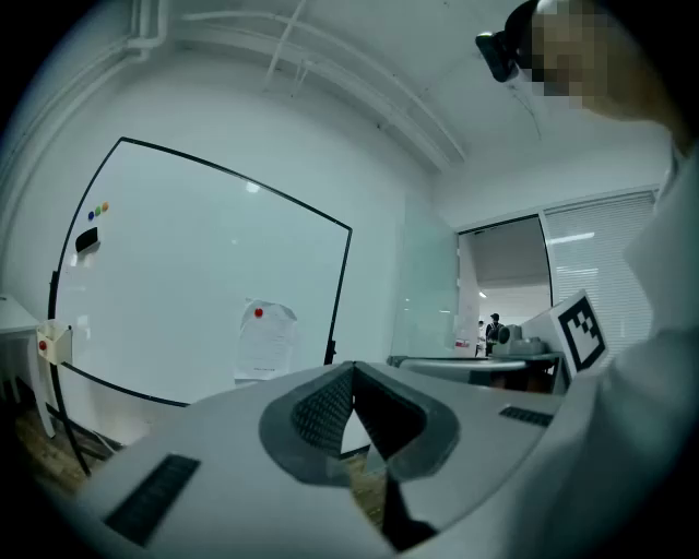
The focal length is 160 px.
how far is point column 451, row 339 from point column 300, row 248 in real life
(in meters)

1.497

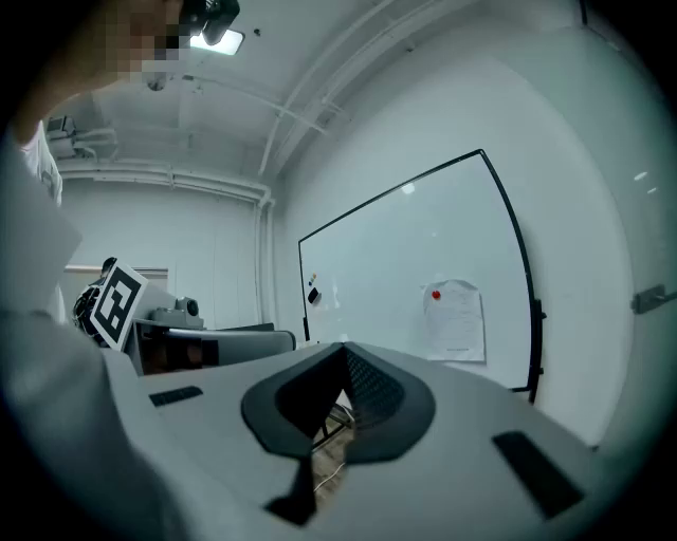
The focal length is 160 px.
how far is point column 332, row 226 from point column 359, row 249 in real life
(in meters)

0.232

